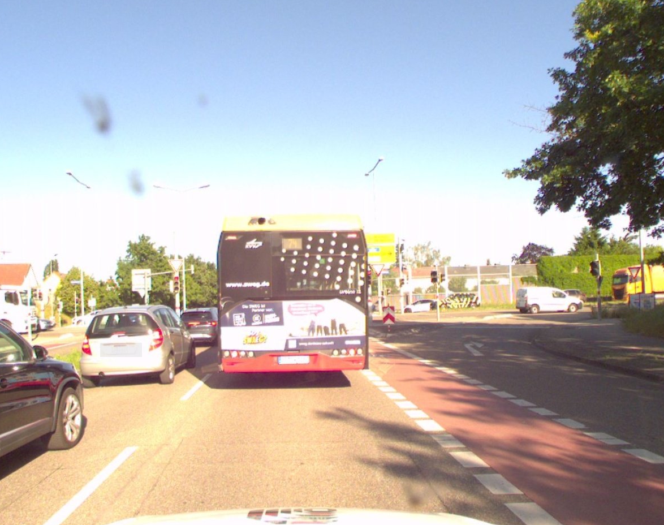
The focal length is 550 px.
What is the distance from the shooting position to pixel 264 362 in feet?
29.6

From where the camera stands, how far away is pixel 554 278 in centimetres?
6694

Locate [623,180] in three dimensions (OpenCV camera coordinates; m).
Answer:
(7.38, -2.02, 14.95)

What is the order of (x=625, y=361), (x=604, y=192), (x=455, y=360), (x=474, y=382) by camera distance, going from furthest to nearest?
(x=604, y=192) > (x=455, y=360) > (x=625, y=361) > (x=474, y=382)

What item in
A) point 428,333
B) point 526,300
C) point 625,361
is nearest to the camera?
point 625,361

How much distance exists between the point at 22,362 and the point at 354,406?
462 centimetres

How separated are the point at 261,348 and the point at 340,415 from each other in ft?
7.32

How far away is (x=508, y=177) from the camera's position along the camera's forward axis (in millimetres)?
15104

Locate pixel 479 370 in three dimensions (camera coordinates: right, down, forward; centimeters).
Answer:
(315, 233, 1213)

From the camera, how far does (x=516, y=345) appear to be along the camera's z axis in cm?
1817

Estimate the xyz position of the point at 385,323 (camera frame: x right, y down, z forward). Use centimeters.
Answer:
(221, 262, 2380)

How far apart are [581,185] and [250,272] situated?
10.3 meters

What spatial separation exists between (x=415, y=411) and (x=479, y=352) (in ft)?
29.7

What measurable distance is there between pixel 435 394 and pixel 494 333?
15.5 meters

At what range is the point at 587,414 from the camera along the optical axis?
740cm

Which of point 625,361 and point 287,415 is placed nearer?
point 287,415

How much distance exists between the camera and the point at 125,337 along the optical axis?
10092mm

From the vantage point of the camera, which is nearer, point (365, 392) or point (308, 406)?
point (308, 406)

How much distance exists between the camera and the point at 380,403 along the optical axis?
8.13 metres

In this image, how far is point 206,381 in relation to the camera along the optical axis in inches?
419

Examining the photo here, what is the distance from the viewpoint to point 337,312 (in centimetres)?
922

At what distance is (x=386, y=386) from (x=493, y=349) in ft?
27.1

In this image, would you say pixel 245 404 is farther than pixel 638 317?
No
